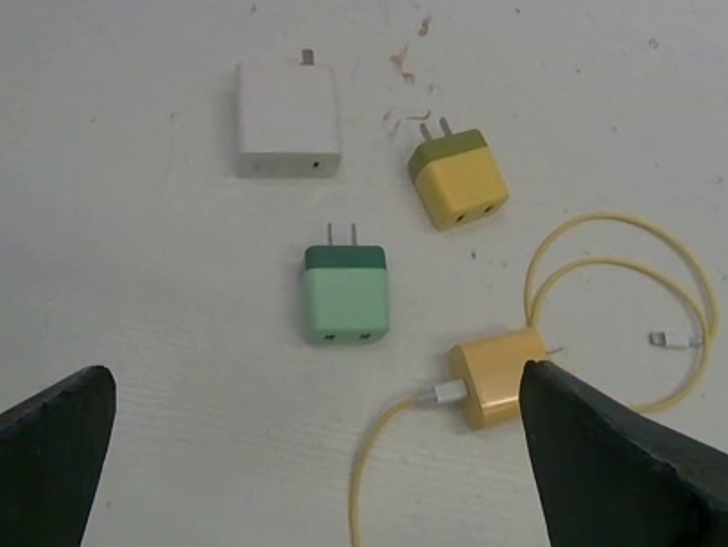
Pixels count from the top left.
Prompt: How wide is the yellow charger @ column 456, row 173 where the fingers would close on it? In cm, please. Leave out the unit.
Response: 4.5

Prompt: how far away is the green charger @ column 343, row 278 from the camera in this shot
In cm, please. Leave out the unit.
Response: 34.2

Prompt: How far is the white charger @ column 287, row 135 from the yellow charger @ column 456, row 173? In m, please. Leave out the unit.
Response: 0.092

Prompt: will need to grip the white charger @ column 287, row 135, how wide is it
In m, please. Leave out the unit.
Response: 0.053

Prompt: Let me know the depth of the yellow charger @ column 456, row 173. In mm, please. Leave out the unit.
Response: 376

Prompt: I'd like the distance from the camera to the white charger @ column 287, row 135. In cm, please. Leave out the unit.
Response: 36.5

